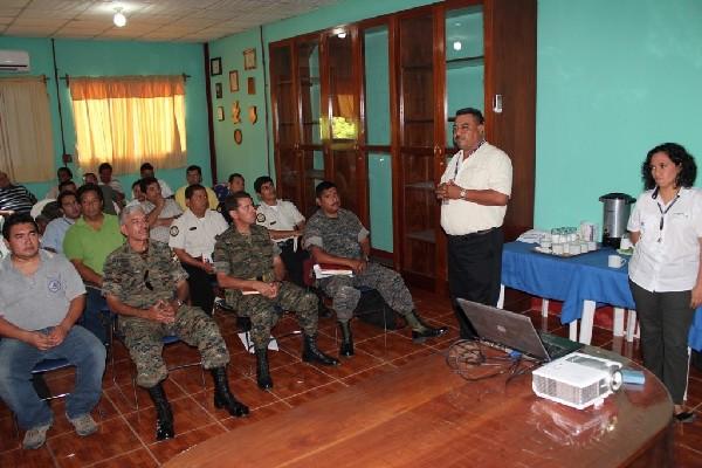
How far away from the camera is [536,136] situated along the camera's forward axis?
15.5 ft

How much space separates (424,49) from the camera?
5.10 meters

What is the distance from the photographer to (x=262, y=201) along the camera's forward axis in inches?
214

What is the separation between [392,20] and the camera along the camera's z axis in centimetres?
522

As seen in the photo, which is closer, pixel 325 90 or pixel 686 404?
pixel 686 404

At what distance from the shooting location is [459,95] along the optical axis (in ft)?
16.5

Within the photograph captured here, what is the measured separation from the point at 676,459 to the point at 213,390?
254cm

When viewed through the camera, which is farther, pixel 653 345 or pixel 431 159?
pixel 431 159

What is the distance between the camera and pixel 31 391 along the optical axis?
122 inches

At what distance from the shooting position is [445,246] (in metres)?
5.09

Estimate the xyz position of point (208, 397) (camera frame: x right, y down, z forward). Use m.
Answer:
(-0.86, 0.99, 3.60)

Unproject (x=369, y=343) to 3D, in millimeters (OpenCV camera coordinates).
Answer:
(132, 794, 4324)

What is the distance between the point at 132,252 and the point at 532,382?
2.35 metres

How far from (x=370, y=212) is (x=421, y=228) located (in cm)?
89

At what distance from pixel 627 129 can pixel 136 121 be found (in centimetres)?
667

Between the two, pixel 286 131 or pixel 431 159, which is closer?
pixel 431 159

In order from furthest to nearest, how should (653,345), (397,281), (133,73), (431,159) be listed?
(133,73) → (431,159) → (397,281) → (653,345)

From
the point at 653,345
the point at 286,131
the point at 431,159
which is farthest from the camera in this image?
the point at 286,131

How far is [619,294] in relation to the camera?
3604mm

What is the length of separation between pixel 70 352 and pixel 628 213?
362cm

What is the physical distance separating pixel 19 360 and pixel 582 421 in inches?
107

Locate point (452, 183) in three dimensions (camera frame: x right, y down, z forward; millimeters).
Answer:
(615, -309, 3623)

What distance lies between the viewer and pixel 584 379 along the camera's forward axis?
183 cm
